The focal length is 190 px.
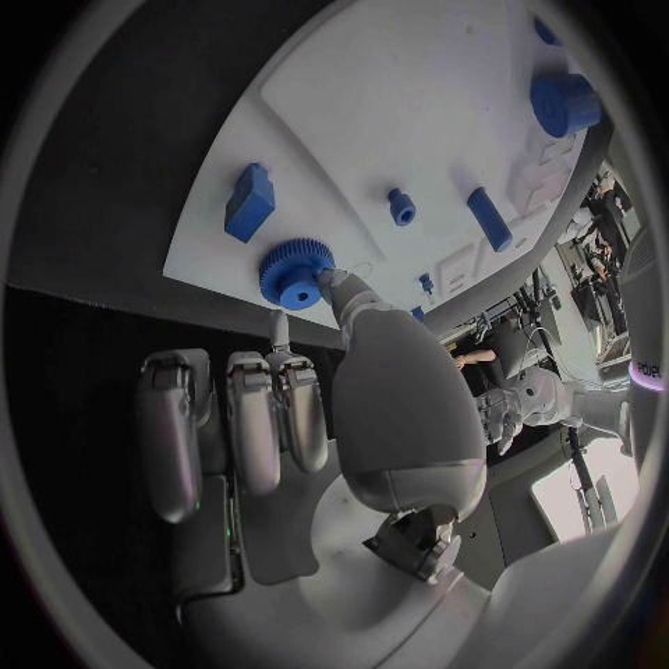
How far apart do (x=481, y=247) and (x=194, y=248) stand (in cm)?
29.2

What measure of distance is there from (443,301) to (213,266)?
1.222 ft

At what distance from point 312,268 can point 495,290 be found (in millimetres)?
560

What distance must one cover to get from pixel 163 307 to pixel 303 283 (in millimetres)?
128

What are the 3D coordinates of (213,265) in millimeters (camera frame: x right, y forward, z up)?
(-79, 110, 38)

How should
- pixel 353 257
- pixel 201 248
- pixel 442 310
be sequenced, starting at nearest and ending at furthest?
pixel 201 248 → pixel 353 257 → pixel 442 310

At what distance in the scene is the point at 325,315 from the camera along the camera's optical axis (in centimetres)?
22.7

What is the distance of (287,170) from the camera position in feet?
0.26

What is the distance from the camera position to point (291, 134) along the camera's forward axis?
64 millimetres

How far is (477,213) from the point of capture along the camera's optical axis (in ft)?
0.32

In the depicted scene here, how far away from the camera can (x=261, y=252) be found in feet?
0.39

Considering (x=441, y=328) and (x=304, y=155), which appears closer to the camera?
(x=304, y=155)

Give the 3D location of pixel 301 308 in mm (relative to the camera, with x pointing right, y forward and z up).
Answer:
(-23, 152, 17)

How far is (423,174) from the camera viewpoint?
8.1cm

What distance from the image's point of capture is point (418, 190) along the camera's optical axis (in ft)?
0.30

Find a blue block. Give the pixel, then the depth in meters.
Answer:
[248, 202], 0.062 meters

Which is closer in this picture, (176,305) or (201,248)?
(201,248)

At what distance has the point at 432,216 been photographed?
11.2 centimetres
